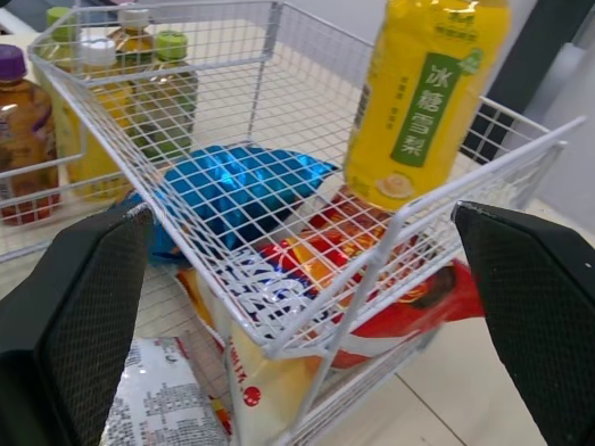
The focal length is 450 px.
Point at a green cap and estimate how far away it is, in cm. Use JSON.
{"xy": [171, 42], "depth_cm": 39.1}
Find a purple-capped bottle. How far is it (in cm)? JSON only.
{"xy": [6, 107], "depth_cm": 32.7}
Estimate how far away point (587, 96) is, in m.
0.656
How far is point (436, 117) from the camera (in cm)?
21.5
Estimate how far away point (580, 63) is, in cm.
65.5
